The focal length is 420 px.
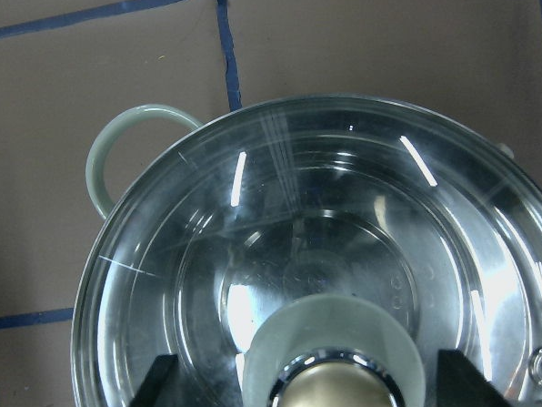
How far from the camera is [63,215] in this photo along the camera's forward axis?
1.133ft

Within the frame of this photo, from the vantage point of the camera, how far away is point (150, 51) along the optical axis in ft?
1.107

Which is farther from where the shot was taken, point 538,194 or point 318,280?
point 318,280

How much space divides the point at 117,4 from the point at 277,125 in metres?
0.222

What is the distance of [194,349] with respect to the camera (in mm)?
262

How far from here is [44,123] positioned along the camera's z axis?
0.347m

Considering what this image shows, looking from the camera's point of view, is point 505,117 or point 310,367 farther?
point 505,117

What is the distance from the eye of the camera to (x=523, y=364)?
20.1 cm

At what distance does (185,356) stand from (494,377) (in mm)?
173

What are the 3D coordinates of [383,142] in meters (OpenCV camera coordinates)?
(0.055, -0.030, 0.204)

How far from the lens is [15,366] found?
350mm

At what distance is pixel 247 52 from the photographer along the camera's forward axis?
1.082 feet

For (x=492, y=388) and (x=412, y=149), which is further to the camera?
(x=412, y=149)

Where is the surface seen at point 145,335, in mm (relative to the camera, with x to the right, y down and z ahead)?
(-68, 71, 228)

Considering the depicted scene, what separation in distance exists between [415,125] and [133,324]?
17.2cm

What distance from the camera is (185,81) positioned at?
0.335 meters
